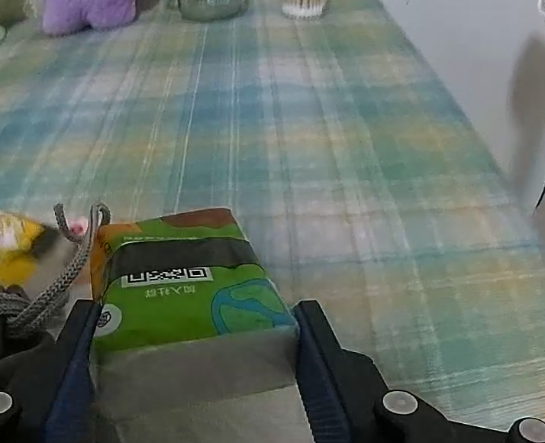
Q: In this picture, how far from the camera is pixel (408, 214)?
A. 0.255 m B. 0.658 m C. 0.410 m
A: A.
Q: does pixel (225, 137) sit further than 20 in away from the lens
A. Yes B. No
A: B.
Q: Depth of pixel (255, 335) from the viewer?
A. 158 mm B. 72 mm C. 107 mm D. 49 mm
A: C.
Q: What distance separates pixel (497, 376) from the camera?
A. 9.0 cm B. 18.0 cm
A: B.
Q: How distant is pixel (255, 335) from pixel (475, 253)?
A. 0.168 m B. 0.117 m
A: A.
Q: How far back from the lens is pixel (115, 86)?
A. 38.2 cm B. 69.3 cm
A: A.
